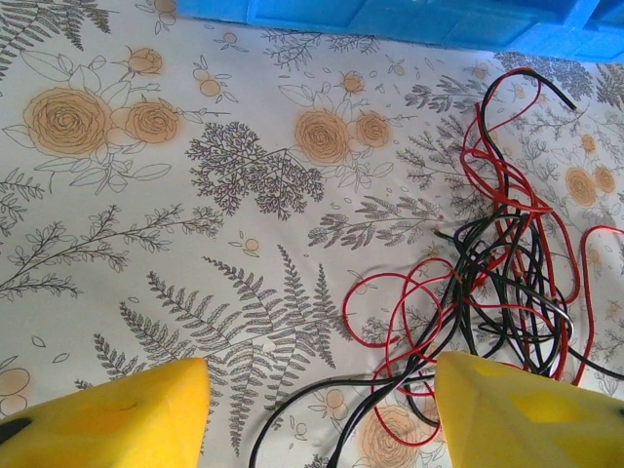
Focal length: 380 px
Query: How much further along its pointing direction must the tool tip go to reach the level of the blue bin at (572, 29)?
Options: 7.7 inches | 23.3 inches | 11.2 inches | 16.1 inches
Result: 11.2 inches
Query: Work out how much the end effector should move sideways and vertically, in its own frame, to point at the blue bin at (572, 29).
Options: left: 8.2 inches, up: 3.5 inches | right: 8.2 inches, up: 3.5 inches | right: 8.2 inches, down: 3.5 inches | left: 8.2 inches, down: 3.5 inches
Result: right: 8.2 inches, up: 3.5 inches
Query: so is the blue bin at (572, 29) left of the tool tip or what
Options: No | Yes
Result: No
